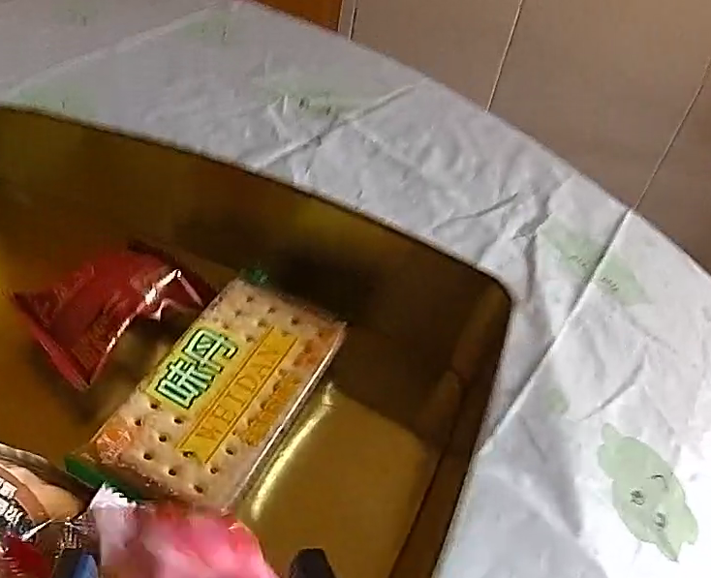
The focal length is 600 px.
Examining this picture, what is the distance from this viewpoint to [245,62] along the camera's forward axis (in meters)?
0.389

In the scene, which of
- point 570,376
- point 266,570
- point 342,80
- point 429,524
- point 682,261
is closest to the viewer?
point 266,570

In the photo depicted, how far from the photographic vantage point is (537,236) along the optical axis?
0.313m

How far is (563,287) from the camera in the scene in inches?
11.41

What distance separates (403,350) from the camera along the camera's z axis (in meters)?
0.235

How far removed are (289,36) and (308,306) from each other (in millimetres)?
299

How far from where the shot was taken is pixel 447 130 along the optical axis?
1.214 feet

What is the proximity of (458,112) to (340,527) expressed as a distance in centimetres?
29.8

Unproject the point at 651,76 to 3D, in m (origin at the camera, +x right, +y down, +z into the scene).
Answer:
(0.609, -0.436, 1.033)

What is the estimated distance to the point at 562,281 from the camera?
29.3cm

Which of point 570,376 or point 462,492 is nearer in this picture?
point 462,492

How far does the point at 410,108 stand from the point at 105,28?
244mm

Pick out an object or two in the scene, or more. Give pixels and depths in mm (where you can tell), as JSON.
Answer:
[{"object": "flat cracker pack", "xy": [219, 398], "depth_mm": 184}, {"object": "thin white tablecloth", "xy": [641, 408], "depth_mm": 250}, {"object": "crinkled red pouch", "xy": [99, 315], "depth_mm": 188}, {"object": "gold tin", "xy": [479, 349]}]

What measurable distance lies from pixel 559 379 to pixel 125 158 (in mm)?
204

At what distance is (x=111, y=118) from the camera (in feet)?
1.048

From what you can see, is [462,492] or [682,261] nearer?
[462,492]

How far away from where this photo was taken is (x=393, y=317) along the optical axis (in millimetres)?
229

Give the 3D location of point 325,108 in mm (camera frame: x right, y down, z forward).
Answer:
(-13, -111, 359)
